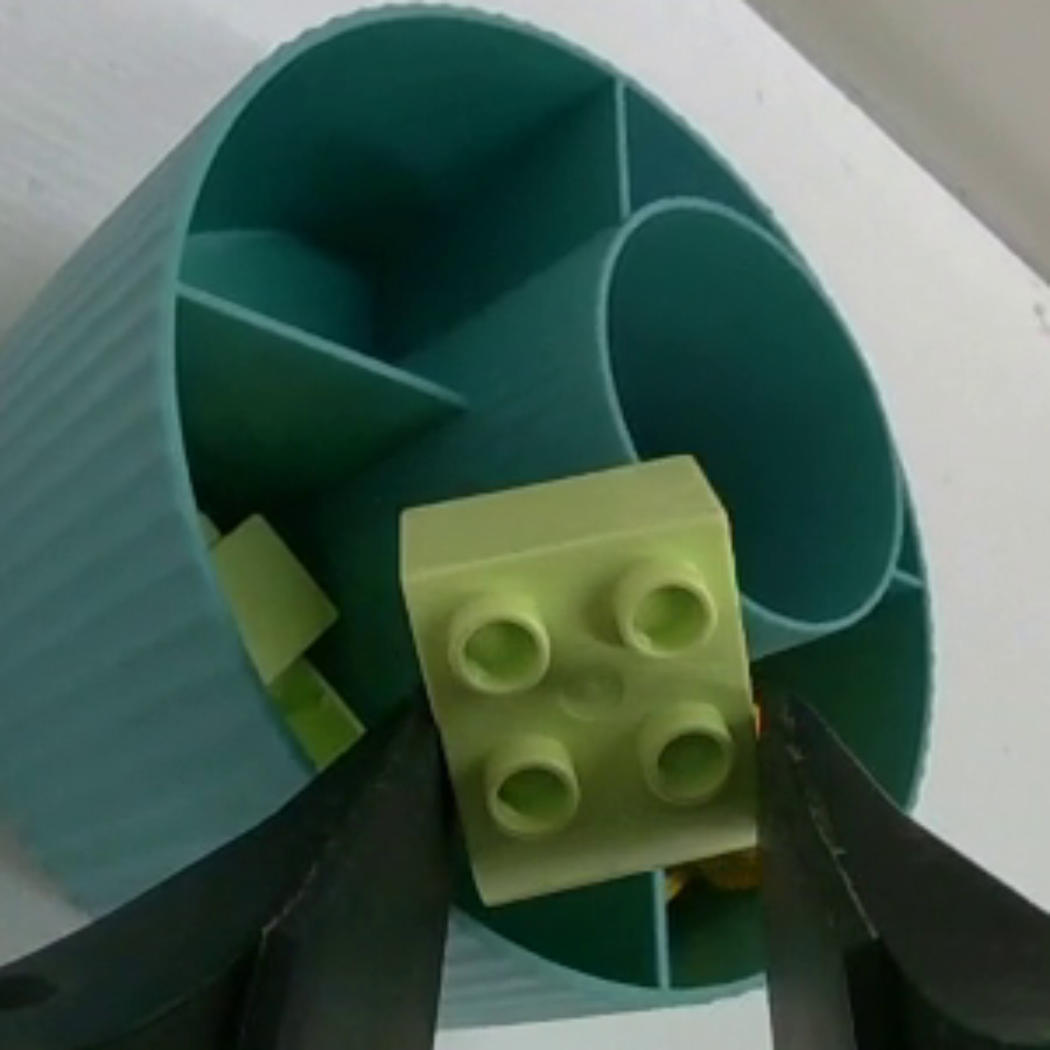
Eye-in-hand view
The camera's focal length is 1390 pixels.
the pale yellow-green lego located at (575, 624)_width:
3.1 centimeters
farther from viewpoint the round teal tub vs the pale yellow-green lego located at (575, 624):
the round teal tub
